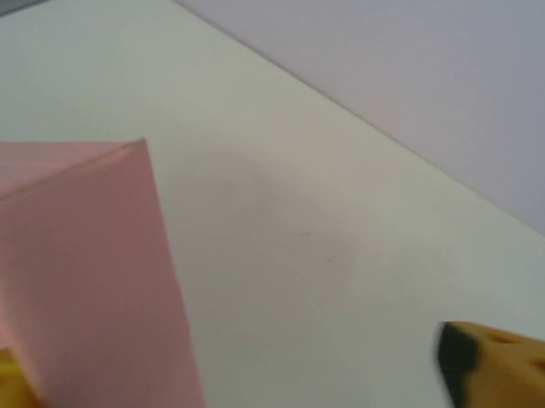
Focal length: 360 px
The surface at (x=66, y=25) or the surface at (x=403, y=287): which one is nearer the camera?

surface at (x=403, y=287)

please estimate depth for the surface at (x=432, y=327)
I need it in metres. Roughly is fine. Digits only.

0.38

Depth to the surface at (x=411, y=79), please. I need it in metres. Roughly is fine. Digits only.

0.46

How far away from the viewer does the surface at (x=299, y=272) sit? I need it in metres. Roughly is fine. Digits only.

0.38

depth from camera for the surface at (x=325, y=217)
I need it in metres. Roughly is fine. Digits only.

0.43

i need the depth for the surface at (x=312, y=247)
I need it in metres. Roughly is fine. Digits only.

0.40

